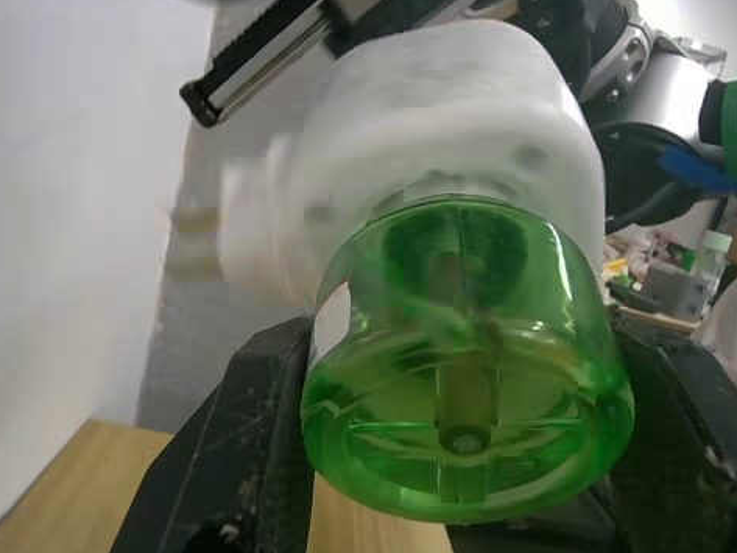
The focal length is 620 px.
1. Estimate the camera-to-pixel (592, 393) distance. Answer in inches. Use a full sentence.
Pixel (592, 393) is at a depth of 2.8 inches.
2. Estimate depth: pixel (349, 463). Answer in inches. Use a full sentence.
Pixel (349, 463) appears at a camera distance of 3.1 inches.
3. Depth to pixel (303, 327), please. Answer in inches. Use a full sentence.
The distance from the camera to pixel (303, 327) is 3.4 inches.
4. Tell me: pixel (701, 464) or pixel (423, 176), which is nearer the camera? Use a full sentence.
Checking pixel (701, 464) against pixel (423, 176), the one with less depth is pixel (701, 464).
